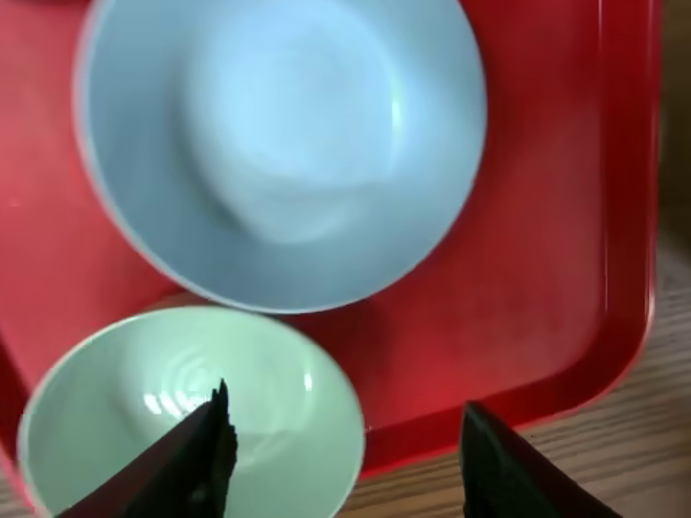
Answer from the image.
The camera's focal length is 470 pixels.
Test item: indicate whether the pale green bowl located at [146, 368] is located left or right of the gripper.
left
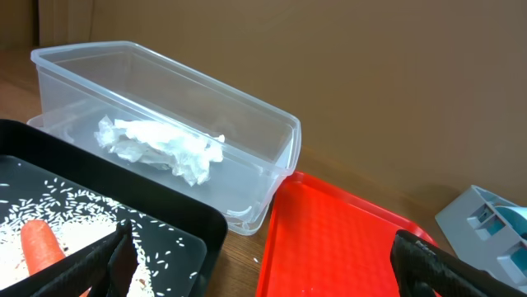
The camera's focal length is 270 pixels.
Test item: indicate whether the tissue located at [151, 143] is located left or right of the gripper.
left
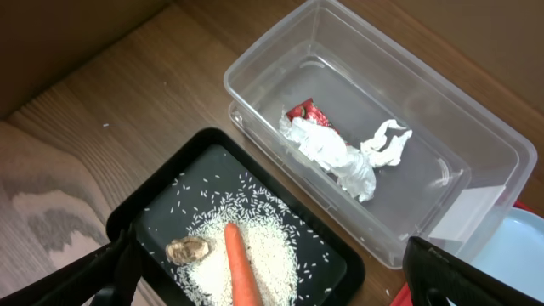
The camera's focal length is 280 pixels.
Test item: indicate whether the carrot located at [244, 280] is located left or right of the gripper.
left
